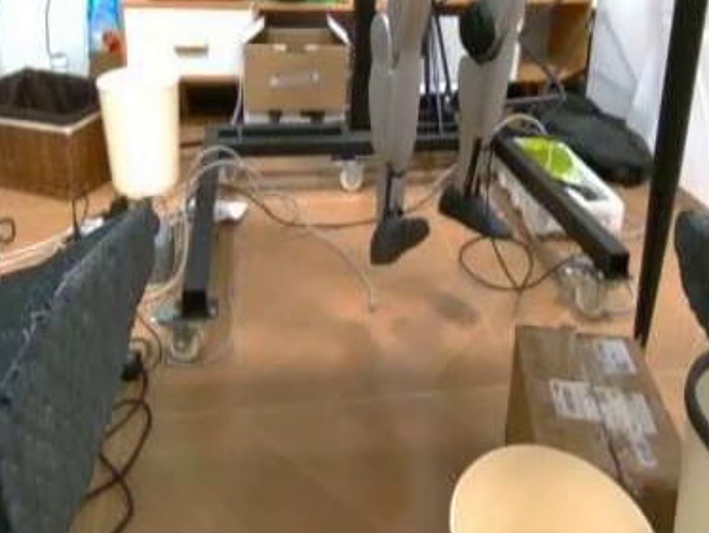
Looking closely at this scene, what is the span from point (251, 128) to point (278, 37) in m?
0.290

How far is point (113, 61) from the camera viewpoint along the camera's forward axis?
2.258 metres

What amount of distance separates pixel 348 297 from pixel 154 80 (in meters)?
0.818

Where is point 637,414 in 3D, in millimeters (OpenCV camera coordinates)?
(414, 160, 909)

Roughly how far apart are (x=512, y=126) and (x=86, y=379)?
215.2 cm

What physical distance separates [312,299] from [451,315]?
33.6cm

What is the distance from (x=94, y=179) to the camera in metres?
1.910

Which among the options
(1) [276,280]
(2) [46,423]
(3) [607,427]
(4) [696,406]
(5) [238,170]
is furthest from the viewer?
(5) [238,170]

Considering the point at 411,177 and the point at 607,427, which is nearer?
the point at 607,427

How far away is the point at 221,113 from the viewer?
2.416 metres

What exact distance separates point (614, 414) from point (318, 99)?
144.7 centimetres

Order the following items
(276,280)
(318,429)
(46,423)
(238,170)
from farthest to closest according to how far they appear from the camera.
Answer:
(238,170), (276,280), (318,429), (46,423)

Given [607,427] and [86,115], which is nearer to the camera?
[607,427]

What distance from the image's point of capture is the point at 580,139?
2.111 m

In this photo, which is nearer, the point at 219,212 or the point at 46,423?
the point at 46,423

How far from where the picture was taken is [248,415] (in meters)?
1.200

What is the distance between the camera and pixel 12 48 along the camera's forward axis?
237.8cm

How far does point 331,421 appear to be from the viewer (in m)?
1.197

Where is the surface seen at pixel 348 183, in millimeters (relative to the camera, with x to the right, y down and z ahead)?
(-17, -205, 1988)

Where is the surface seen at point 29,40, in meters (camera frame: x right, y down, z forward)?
(-1.288, -0.671, 2.380)

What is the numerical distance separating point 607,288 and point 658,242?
0.376 metres

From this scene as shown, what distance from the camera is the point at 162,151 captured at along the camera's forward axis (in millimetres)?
1846

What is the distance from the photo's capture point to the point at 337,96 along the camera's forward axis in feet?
6.979
